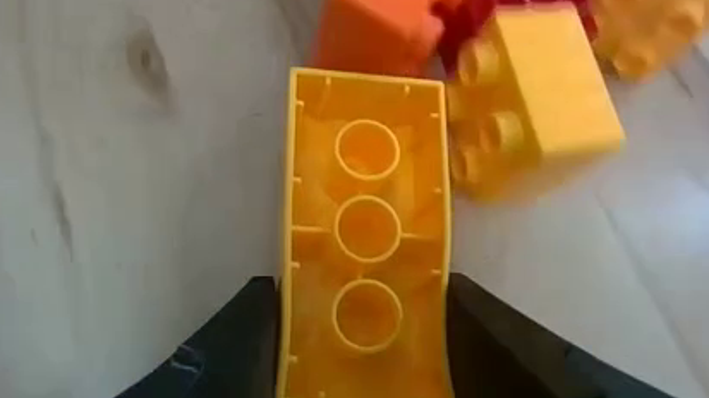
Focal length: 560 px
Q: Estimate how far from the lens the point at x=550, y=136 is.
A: Roughly 10.8 centimetres from the viewpoint.
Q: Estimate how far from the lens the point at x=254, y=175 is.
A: Roughly 12.7 centimetres from the viewpoint.
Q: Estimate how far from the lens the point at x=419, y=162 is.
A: Roughly 11.0 centimetres from the viewpoint.
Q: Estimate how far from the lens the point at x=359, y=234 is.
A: Roughly 10.3 centimetres from the viewpoint.
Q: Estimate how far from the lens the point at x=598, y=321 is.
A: Roughly 13.3 centimetres from the viewpoint.
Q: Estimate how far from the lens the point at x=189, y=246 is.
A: Roughly 11.8 centimetres from the viewpoint.
